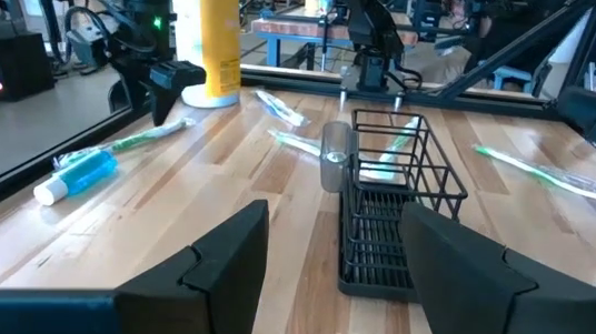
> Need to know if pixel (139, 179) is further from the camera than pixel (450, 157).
no
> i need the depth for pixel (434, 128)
602 millimetres
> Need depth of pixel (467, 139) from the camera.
566 millimetres
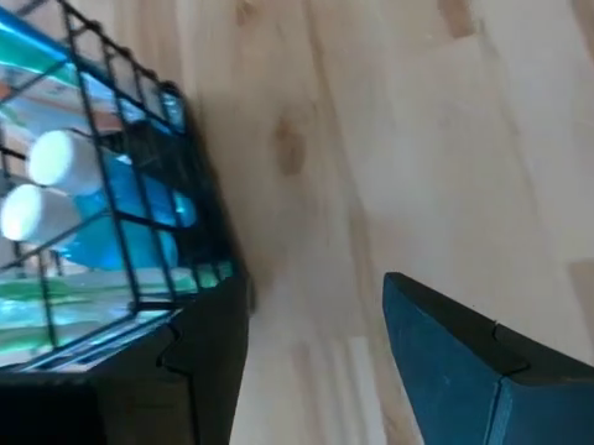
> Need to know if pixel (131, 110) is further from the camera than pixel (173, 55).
no
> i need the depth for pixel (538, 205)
193 millimetres
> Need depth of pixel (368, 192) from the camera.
217 millimetres
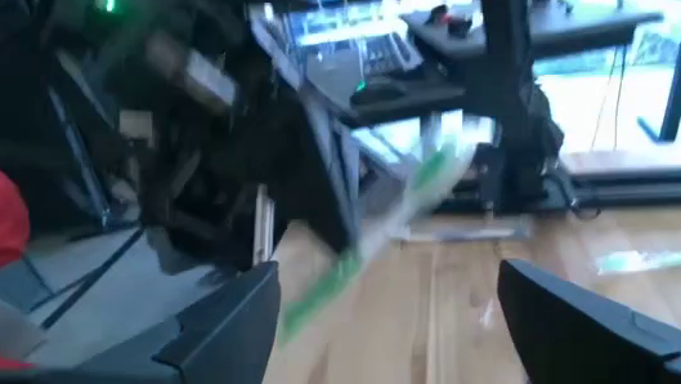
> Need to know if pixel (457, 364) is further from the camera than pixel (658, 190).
no
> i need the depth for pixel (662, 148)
657 millimetres
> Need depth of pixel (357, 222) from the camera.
196 millimetres
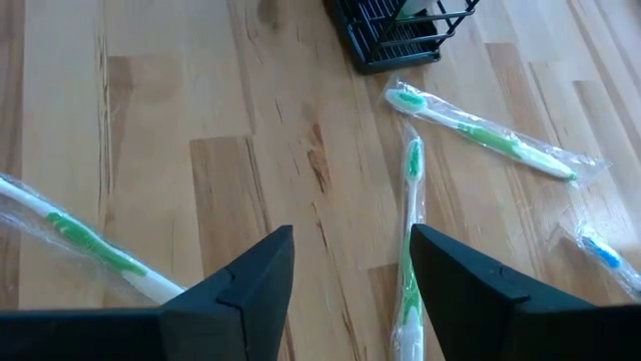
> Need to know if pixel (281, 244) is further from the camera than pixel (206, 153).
no
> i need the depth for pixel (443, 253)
82 millimetres
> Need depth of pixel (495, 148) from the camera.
266 millimetres
